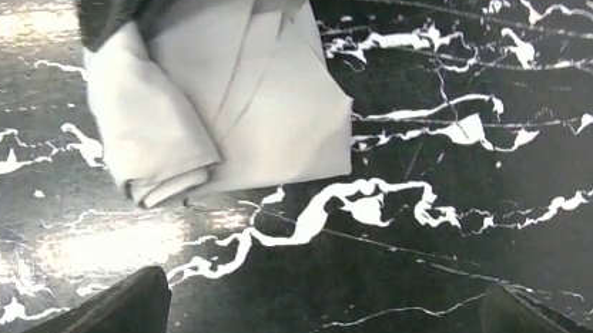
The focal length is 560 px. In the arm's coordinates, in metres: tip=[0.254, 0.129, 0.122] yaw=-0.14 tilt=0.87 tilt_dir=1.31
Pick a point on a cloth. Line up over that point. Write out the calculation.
Cloth: pixel (230, 104)
Going straight down, the gripper lands at: (287, 264)
Offset right in the picture ≈ -0.026 m
Offset up in the picture ≈ 0.073 m
Picture right, in the arm's axes = (cos(yaw), sin(yaw)) = (cos(-0.14), sin(-0.14)) = (0.990, -0.140)
Picture up, in the arm's axes = (-sin(yaw), cos(yaw)) = (0.140, 0.990)
Move = offset right · picture right + offset up · picture up = -0.026 · (0.990, -0.140) + 0.073 · (0.140, 0.990) = (-0.016, 0.076) m
New position = tip + move = (0.254, 0.129) + (-0.016, 0.076) = (0.238, 0.205) m
Distance to move = √((-0.016)² + 0.076²) = 0.078 m
Already lined up (within 0.02 m)? 0.078 ≥ 0.02, so no
